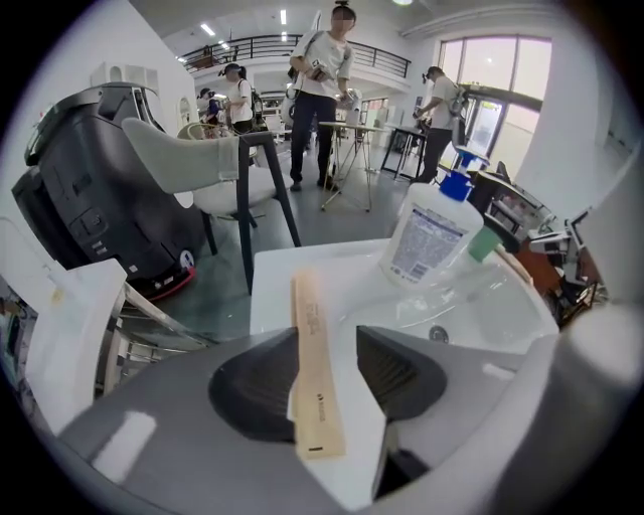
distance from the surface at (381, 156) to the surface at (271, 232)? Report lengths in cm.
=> Best guess: 323 centimetres.
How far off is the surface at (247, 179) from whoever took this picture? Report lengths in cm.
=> Looks like 37 centimetres.
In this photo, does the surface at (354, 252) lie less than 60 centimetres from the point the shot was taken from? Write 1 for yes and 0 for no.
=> 1
